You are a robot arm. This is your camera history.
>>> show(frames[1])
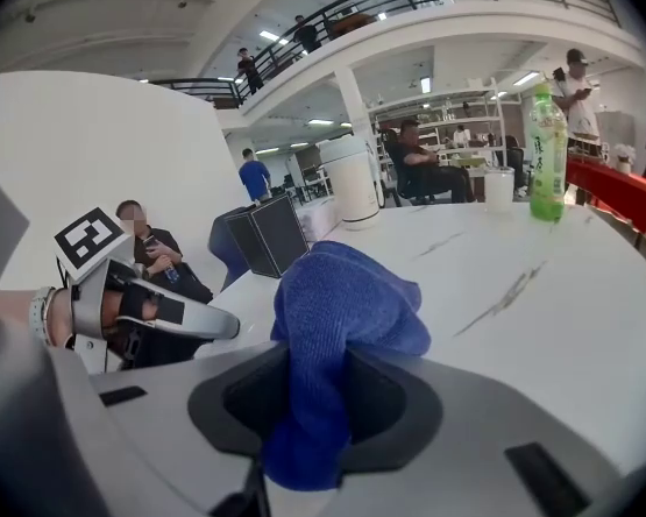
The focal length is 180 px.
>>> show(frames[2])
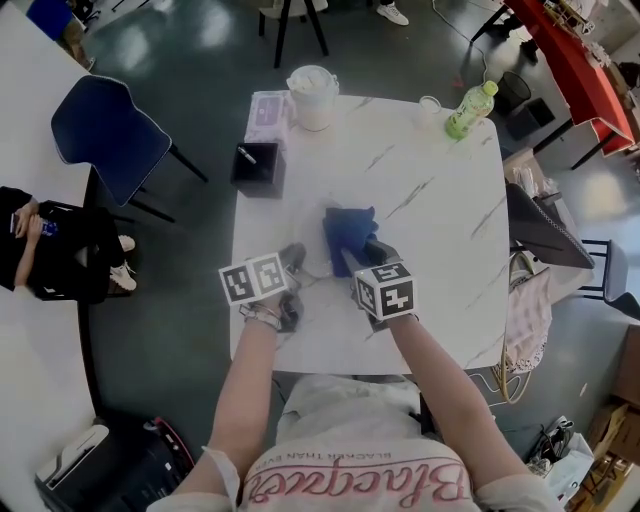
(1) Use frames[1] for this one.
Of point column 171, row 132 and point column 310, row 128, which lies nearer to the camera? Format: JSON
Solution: {"value": "point column 171, row 132"}
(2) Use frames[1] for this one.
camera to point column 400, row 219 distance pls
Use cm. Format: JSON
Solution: {"value_cm": 34}
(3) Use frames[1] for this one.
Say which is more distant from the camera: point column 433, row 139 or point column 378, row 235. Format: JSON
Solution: {"value": "point column 433, row 139"}
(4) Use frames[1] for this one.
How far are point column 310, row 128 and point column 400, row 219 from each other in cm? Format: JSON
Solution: {"value_cm": 626}
